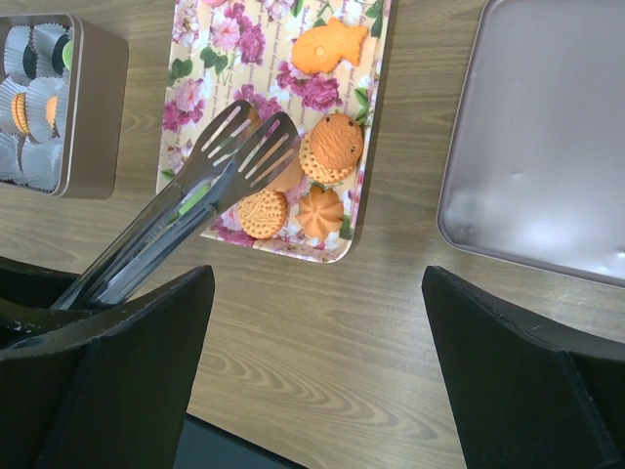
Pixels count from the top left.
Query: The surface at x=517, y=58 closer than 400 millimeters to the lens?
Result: yes
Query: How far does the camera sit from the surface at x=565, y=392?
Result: 67 millimeters
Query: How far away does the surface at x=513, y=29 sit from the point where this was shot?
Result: 261 millimeters
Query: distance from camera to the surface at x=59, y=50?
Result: 417 millimeters
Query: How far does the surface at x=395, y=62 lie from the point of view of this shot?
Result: 298 millimeters
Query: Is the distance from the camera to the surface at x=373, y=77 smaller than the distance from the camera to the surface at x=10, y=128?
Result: yes
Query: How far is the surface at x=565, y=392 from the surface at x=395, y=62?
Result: 284 millimeters
